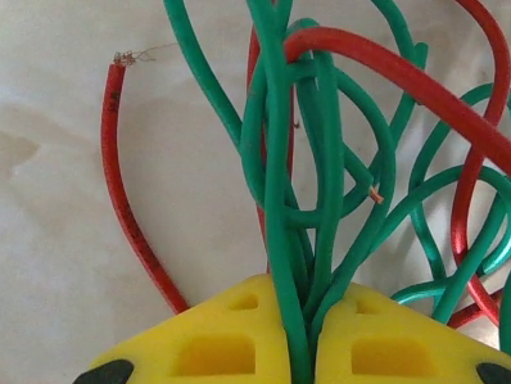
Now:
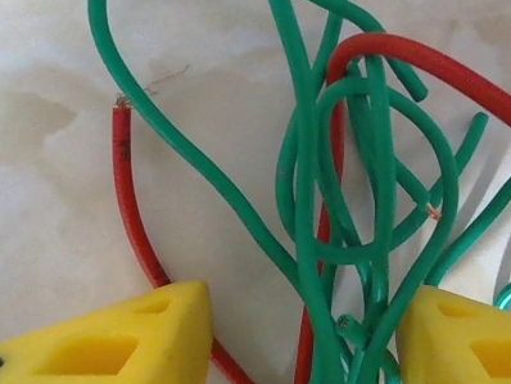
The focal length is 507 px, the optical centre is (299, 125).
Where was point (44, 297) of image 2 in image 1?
[23, 303]
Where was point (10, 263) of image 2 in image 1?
out of view
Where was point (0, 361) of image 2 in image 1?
on the gripper
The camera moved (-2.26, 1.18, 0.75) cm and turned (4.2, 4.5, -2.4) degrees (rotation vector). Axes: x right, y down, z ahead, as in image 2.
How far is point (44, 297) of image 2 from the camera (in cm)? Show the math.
Same point in image 1: (23, 303)
Lens distortion: small
Corrected for the turn = (23, 303) rotated by (-4.2, -4.5, 2.4) degrees = (-49, 342)
Disparity in x = -49 - 44 = -93 px
Pixels from centre = -49 - 299 = -348 px
Depth = (focal length · move right - pixels from centre · move ahead) / disparity = (507 · (-2.26) - (-348) · 0.75) / (-93) = (-1145.82 - (-261)) / (-93) = -884.82 / (-93) = 9.5 cm
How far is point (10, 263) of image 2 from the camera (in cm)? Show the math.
Same point in image 1: out of view, so can't triangulate
Estimated depth ≈ 9.2 cm
